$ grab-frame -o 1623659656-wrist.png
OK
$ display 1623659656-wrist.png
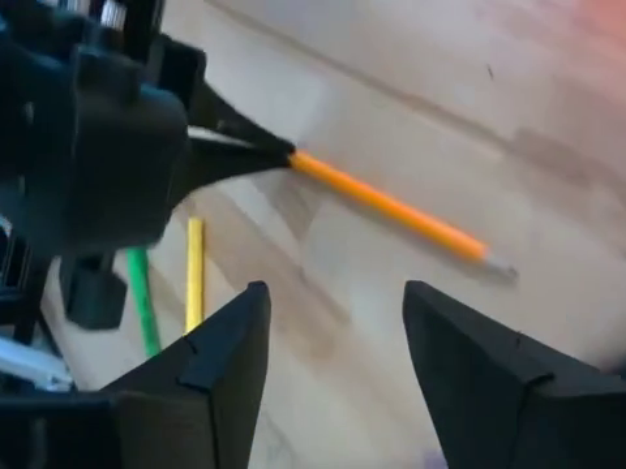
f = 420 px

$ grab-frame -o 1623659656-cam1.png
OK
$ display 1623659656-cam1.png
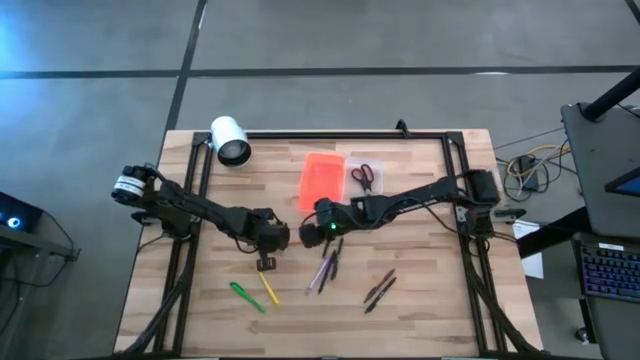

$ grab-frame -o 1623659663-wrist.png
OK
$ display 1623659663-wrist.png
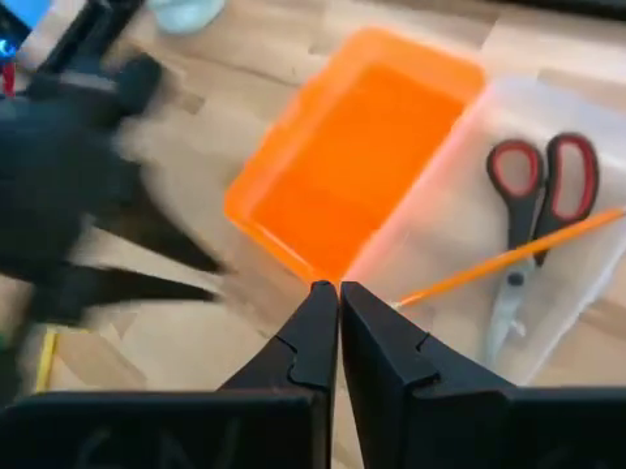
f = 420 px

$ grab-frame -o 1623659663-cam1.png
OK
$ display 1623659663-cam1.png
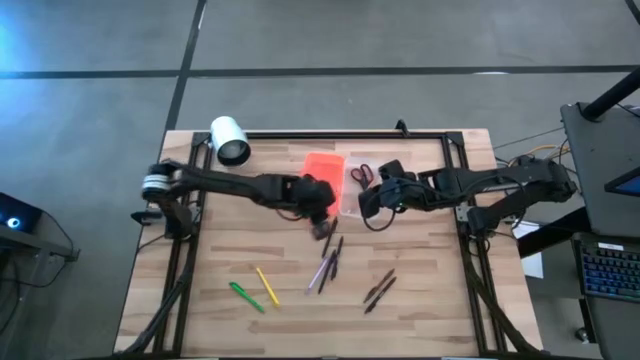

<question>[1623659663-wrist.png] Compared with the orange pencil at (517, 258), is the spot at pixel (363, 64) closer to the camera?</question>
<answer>no</answer>
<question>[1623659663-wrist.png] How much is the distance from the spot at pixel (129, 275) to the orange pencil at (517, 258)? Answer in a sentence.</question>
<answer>My estimate is 0.255 metres.</answer>
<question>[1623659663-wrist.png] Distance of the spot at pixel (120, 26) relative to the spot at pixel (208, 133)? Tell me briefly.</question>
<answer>0.253 metres</answer>
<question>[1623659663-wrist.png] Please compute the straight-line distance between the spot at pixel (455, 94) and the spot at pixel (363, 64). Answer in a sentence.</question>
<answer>It's about 0.094 metres.</answer>
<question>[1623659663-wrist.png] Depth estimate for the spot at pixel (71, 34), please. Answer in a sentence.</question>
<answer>That's 0.572 metres.</answer>
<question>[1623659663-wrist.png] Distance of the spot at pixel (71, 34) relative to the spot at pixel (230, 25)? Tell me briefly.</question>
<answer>Best guess: 0.246 metres.</answer>
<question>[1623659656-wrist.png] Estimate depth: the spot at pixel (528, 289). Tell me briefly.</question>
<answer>Depth: 0.158 metres.</answer>
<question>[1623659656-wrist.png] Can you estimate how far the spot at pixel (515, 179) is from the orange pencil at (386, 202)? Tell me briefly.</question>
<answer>0.054 metres or so.</answer>
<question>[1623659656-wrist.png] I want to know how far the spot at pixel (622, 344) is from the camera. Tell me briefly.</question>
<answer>About 0.141 metres from the camera.</answer>
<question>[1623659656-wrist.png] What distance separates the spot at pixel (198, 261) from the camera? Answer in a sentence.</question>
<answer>That's 0.278 metres.</answer>
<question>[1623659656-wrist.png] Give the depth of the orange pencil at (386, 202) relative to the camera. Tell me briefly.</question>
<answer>About 0.192 metres.</answer>
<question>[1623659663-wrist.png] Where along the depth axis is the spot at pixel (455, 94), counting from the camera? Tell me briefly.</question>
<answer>Approximately 0.372 metres.</answer>
